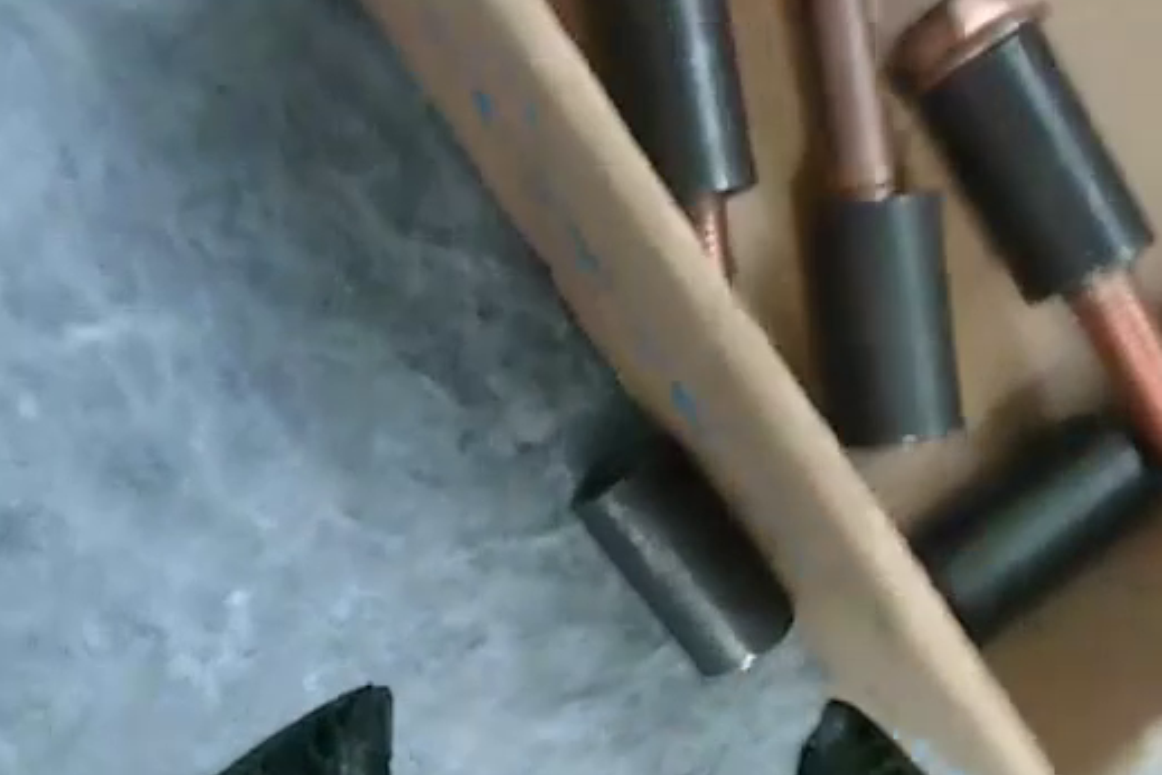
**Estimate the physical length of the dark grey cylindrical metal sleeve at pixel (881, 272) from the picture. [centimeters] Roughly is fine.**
3 centimeters

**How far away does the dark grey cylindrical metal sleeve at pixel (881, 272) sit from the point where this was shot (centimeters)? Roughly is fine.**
15 centimeters

